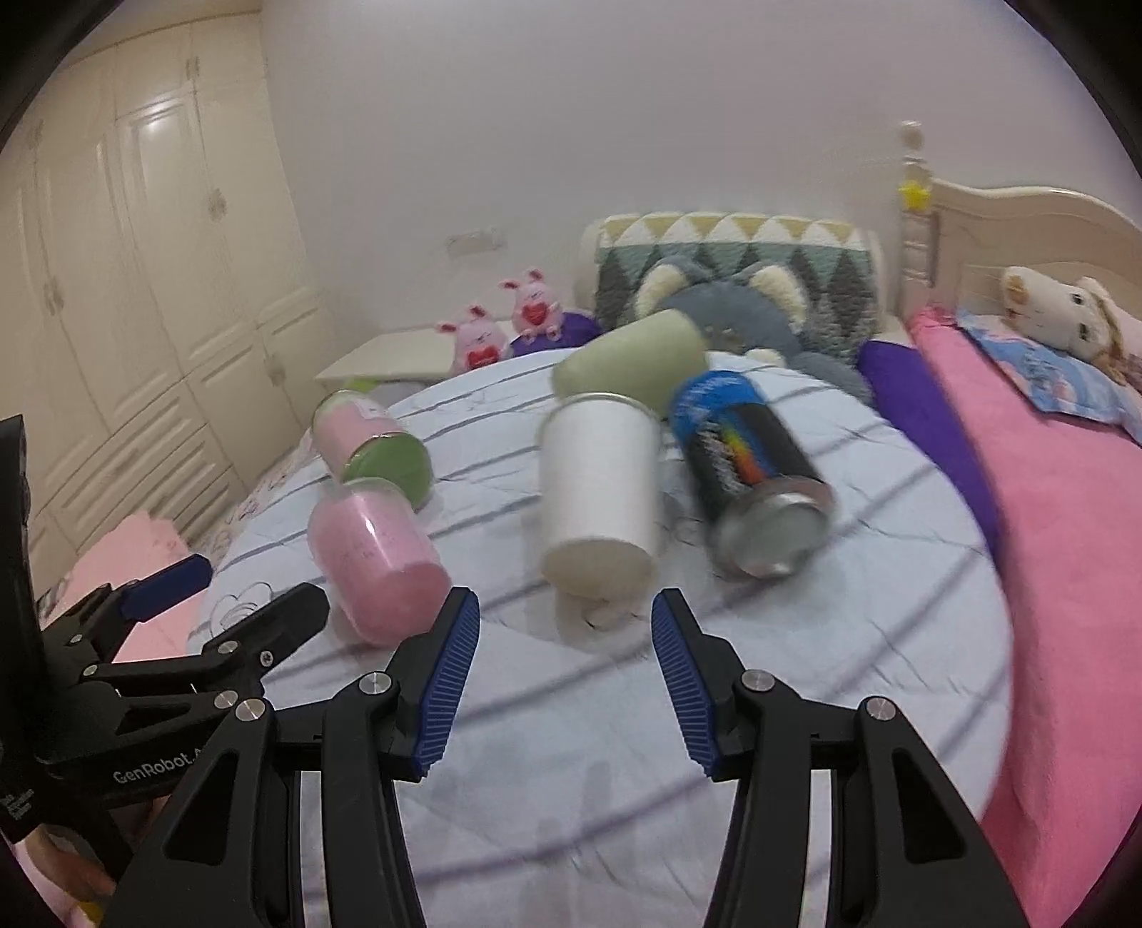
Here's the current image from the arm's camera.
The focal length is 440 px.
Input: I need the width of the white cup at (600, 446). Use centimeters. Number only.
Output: 5.6
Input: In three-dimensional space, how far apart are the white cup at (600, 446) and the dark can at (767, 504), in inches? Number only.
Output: 3.3
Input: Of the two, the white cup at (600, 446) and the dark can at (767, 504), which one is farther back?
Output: white cup
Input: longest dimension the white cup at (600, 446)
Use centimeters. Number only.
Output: 10.6
